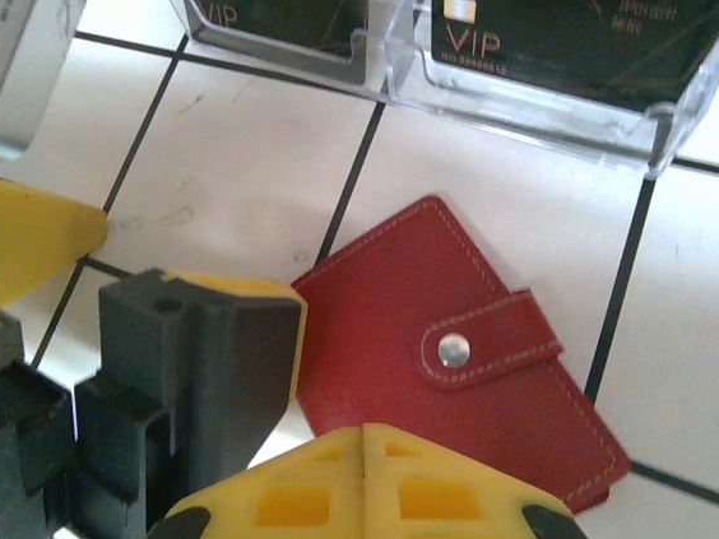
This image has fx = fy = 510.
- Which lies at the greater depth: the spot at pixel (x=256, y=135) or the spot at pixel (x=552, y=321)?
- The more distant is the spot at pixel (x=256, y=135).
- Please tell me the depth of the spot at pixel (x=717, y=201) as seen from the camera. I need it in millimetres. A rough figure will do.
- I'd say 164 mm.
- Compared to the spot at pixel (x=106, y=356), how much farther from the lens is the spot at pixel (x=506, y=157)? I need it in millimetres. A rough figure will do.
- Just about 73 mm.
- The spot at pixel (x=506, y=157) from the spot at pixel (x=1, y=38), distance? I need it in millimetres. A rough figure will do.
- Around 150 mm.
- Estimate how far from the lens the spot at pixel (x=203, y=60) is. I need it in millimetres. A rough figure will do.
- It's roughly 221 mm from the lens.
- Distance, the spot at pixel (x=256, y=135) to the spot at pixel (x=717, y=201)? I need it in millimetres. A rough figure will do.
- About 167 mm.
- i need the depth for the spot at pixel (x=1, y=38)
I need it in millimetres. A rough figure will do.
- That's 99 mm.
